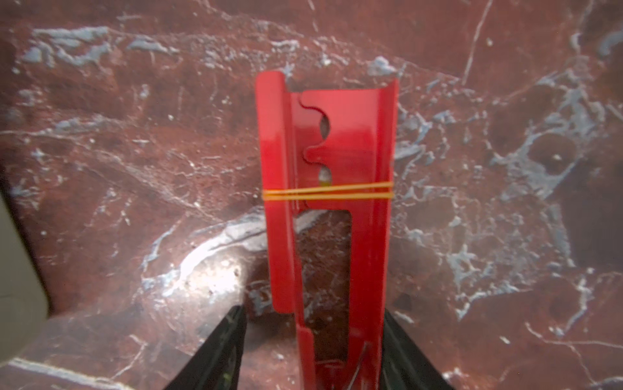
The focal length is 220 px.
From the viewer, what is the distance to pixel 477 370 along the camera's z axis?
0.353 feet

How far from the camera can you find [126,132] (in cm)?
9.1

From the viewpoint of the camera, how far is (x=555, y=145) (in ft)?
0.307

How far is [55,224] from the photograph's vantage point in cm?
9.5

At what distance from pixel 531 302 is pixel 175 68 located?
0.186 metres

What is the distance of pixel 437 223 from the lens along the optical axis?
9.8 centimetres

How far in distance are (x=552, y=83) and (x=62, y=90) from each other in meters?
0.201

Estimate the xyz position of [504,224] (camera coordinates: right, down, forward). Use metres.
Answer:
(0.089, 0.013, 0.098)

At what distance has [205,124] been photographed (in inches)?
3.57

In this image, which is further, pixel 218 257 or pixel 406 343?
pixel 218 257

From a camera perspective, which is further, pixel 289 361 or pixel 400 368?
pixel 289 361

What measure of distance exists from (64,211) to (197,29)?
0.092m

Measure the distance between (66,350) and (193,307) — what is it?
65 mm

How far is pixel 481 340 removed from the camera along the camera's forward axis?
0.106 metres

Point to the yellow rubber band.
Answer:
(328, 189)

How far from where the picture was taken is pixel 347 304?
0.102 metres

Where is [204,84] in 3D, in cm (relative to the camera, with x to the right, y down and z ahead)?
(-4.1, -4.1, 8.9)
